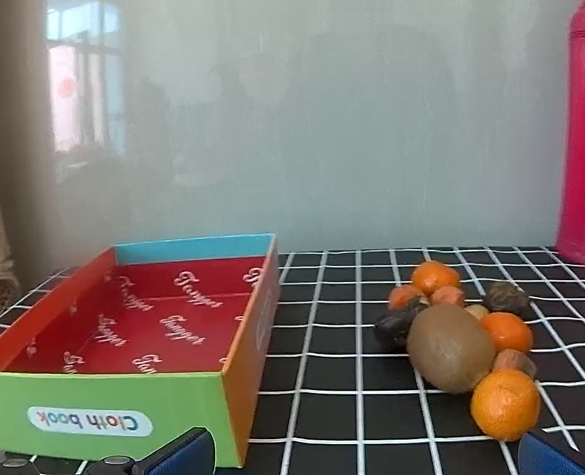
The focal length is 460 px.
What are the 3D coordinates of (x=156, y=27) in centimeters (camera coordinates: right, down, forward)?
(-18.7, -28.4, 55.7)

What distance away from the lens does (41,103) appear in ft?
1.960

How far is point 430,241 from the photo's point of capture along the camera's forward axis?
0.586m

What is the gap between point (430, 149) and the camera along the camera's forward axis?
559 millimetres

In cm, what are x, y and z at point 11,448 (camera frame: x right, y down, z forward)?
(-18.1, 11.7, 22.7)

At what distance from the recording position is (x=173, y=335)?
0.371 m

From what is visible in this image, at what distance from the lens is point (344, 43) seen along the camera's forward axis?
0.539 m

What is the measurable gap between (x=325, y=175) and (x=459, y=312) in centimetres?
33.7

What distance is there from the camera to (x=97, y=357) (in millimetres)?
340

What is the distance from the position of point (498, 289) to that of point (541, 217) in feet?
0.873

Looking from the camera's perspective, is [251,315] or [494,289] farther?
[494,289]

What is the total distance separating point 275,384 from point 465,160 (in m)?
0.399

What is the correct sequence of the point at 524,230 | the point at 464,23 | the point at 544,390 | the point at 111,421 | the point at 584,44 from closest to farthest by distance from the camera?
the point at 111,421
the point at 544,390
the point at 584,44
the point at 464,23
the point at 524,230

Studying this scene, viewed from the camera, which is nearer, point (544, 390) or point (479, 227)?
point (544, 390)

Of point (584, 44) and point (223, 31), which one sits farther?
point (223, 31)

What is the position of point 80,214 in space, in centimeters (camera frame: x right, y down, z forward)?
(-31.3, -4.4, 63.3)

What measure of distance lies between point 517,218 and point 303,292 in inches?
12.54

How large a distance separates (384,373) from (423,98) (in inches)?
14.83

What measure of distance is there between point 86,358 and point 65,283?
0.064 m

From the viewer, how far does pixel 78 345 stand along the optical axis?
1.169 ft

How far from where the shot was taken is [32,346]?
29.1cm

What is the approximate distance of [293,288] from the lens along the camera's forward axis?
458 millimetres

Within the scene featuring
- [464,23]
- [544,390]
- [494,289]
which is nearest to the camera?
[544,390]
